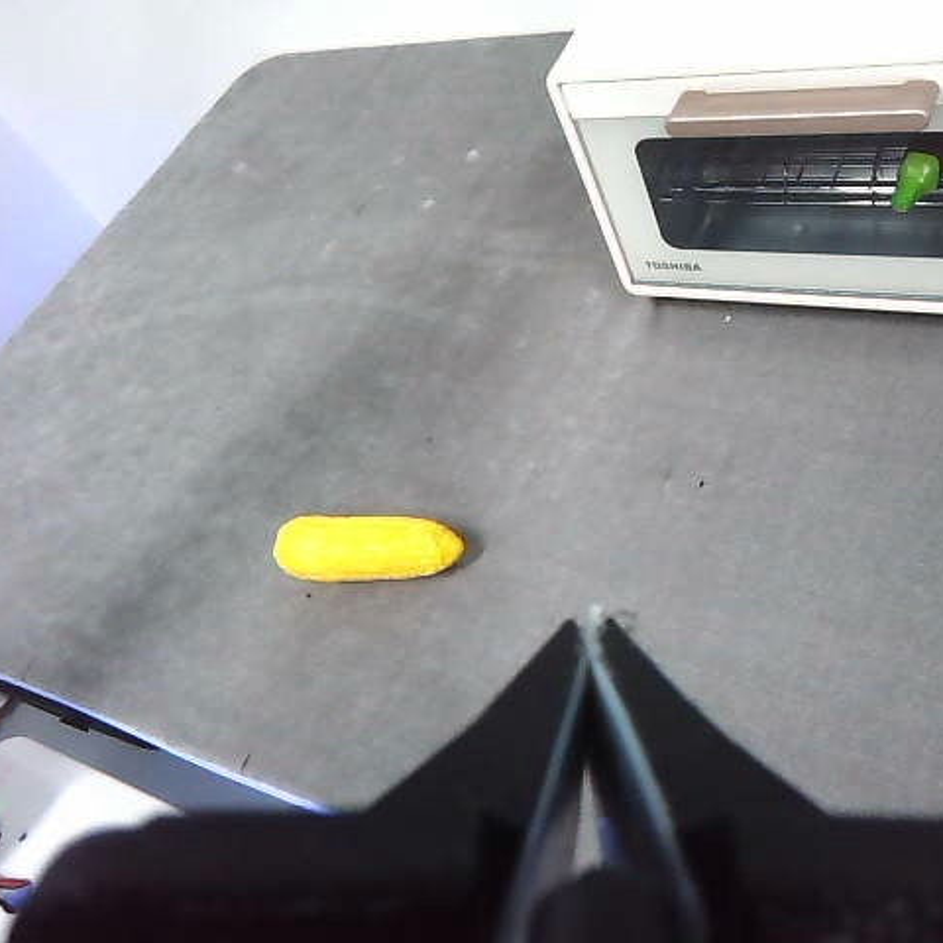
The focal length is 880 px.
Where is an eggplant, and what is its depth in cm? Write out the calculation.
Pixel: (914, 183)
Edges: (910, 209), (925, 152)
Size in the image = √((925 − 910)² + (209 − 152)²) = 59 px
True size ≈ 3.1 cm
Depth = focal length × true size / size in the image = 880 × 3.1 / 59 = 46.2 cm
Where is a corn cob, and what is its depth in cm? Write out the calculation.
Pixel: (366, 549)
Edges: (272, 549), (468, 549)
Size in the image = 468 − 272 = 196 px
True size ≈ 13.4 cm
Depth = focal length × true size / size in the image = 880 × 13.4 / 196 = 60.2 cm
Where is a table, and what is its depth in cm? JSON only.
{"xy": [737, 490], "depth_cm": 54.8}
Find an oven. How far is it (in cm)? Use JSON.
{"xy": [871, 276], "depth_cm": 54.8}
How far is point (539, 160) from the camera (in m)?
0.807
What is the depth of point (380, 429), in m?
0.675
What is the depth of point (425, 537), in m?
0.558
